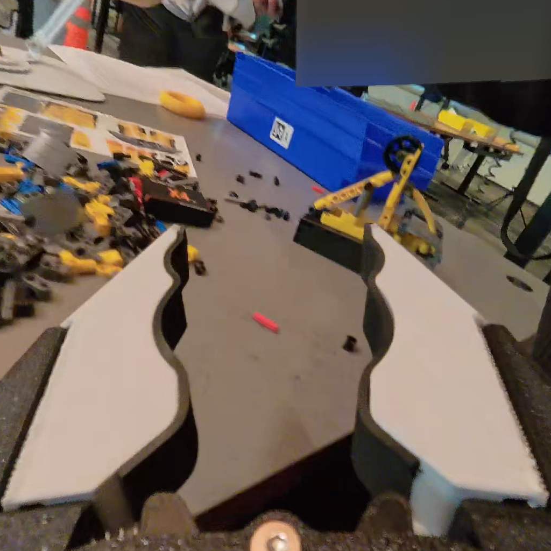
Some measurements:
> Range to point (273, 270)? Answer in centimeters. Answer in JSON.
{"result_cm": 33}
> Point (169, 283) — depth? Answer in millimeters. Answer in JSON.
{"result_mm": 104}
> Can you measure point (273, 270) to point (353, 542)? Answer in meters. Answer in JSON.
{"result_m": 0.28}
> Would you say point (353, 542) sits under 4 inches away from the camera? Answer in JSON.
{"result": true}
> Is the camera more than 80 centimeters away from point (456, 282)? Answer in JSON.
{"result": false}
